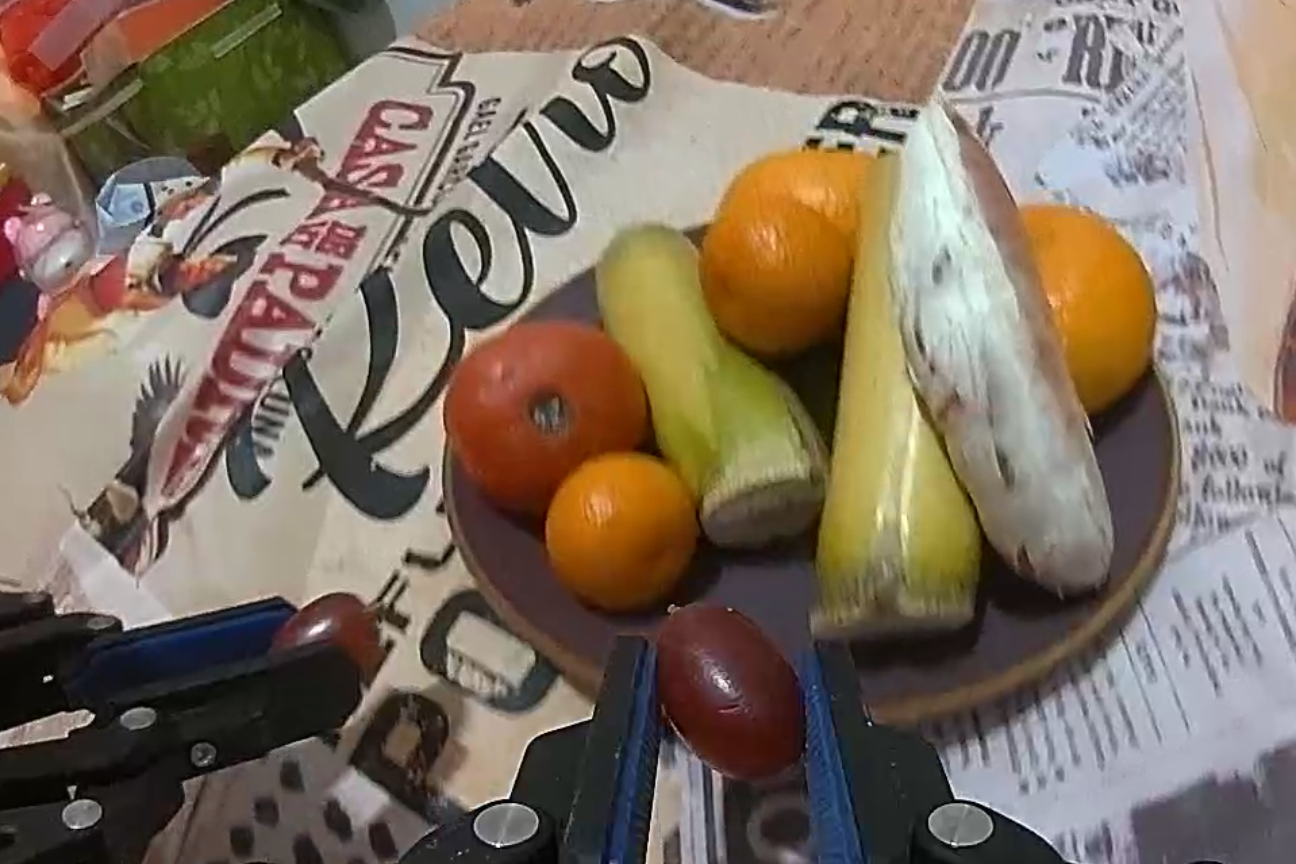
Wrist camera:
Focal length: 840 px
Which way should the gripper drift, left or right, to steer clear of the dark brown plate at (1018, 633)?
[a] right
[b] left
Answer:
[b] left
From the camera's viewpoint, would 'go left of the white-fleshed slice at (981, 346)' be a good hint for finding the small orange at (620, 529)?
[a] yes
[b] no
Answer:
[a] yes
To list the white-fleshed slice at (981, 346) ahead of the small orange at (620, 529) when naming things across the image from one edge to the other, which edge, right or left, do you begin at?
[a] left
[b] right
Answer:
[b] right
